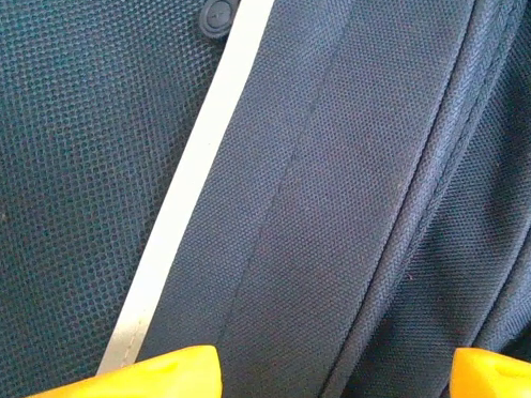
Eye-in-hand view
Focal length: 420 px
pointing at the bag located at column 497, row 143: required horizontal and vertical move
[meters] Number only. Use signs: + is right and up. Answer: (0.040, 0.041)
How much does the wrist need to advance for the fingertips to be even with the bag? [meters] Number only. Answer: 0.033
